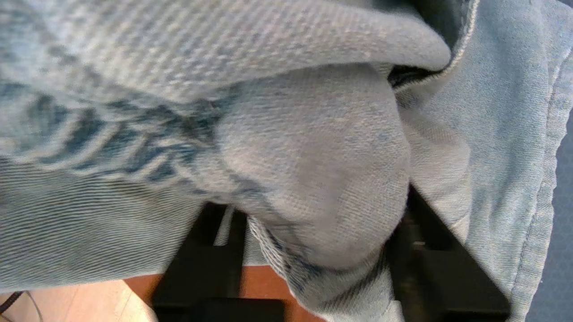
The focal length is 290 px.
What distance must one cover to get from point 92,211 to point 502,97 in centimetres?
24.0

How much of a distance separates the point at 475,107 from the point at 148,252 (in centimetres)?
21.5

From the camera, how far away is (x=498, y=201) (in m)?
0.194

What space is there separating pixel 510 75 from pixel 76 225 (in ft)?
0.825

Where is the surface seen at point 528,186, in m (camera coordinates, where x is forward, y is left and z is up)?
(0.186, -0.158, -0.015)

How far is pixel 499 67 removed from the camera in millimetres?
188

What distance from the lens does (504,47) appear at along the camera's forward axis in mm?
186

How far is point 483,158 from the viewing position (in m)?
0.194

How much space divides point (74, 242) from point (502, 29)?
261mm

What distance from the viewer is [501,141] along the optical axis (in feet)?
0.628

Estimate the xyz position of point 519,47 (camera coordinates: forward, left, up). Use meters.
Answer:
(0.182, -0.149, 0.074)

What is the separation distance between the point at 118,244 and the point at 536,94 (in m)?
0.246

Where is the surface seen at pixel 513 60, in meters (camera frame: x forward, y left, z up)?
(0.184, -0.147, 0.067)

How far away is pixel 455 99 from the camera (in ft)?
0.636

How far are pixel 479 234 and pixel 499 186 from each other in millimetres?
35

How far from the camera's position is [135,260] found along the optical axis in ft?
0.378

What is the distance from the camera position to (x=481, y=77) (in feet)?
0.632

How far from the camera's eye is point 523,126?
18.5cm
